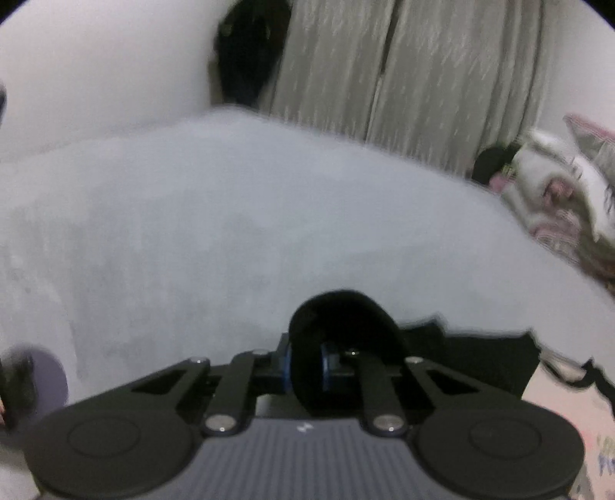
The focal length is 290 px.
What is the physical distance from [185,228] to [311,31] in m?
2.322

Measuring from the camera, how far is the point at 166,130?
0.773 metres

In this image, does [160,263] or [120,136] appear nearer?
[160,263]

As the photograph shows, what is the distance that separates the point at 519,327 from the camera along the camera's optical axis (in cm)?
28.5

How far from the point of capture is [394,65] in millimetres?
1700

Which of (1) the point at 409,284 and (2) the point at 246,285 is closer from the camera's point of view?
(2) the point at 246,285

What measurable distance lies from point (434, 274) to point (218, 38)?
236.6 centimetres

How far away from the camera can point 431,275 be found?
0.339 meters

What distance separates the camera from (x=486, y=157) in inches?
57.70

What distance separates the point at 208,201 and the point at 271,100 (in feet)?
7.049

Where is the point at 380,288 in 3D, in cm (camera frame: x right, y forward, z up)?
(7.8, 29.4, -1.7)

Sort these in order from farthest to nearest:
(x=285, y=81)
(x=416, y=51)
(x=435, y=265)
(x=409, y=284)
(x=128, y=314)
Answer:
(x=285, y=81), (x=416, y=51), (x=435, y=265), (x=409, y=284), (x=128, y=314)

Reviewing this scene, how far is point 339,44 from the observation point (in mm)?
1713

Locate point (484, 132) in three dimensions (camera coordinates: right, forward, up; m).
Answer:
(1.395, 1.739, 1.085)

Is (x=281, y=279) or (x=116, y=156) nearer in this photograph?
(x=281, y=279)

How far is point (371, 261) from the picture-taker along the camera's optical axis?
0.335 m

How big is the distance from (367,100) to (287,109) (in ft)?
2.122

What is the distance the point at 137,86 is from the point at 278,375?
189.5 cm

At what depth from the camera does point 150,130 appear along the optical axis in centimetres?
76.1

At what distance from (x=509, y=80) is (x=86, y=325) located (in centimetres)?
264.6

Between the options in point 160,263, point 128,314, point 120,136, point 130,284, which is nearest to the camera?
point 128,314

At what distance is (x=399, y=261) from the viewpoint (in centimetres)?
35.3

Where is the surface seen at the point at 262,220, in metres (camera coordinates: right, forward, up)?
(-0.055, 0.365, 0.067)
